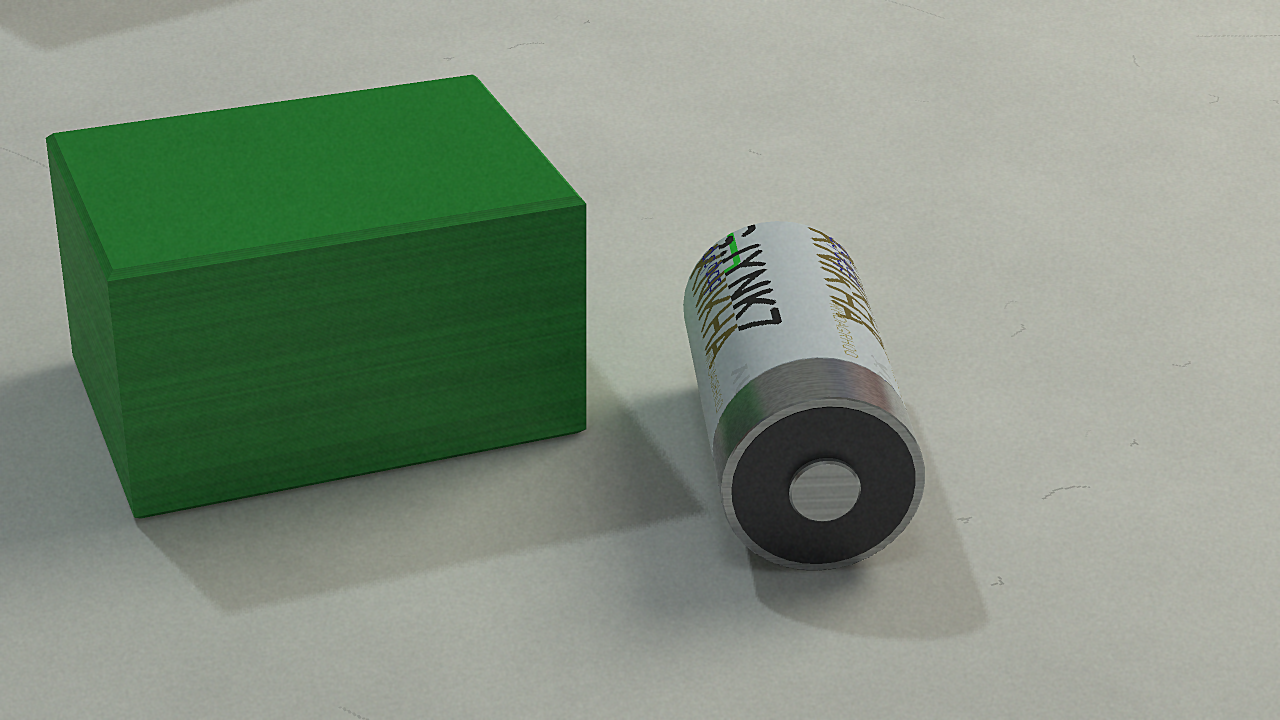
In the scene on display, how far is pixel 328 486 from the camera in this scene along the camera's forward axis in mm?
318

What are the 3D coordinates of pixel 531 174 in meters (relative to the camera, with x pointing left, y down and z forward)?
(0.015, -0.025, 0.318)

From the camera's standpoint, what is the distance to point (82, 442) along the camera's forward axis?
32.7 centimetres

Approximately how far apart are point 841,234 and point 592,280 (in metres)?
0.044

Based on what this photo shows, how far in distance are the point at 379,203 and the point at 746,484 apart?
0.062 m

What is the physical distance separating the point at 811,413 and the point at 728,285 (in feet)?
0.120

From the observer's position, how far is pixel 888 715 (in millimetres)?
276

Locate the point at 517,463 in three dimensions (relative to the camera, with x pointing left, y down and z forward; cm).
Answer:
(1.7, 1.4, 32.3)

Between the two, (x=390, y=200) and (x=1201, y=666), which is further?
(x=390, y=200)

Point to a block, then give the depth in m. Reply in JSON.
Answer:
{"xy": [319, 289], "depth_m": 0.303}

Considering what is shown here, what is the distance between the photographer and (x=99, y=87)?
436 mm

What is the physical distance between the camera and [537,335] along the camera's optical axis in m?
0.319

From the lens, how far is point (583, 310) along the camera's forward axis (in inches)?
12.59

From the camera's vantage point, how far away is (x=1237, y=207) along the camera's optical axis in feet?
1.303

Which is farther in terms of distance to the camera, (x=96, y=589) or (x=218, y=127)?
(x=218, y=127)

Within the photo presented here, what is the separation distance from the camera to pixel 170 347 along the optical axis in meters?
0.299

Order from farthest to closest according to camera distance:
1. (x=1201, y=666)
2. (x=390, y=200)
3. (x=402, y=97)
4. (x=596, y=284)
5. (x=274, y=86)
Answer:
(x=274, y=86), (x=596, y=284), (x=402, y=97), (x=390, y=200), (x=1201, y=666)

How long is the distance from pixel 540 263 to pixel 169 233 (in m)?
0.049
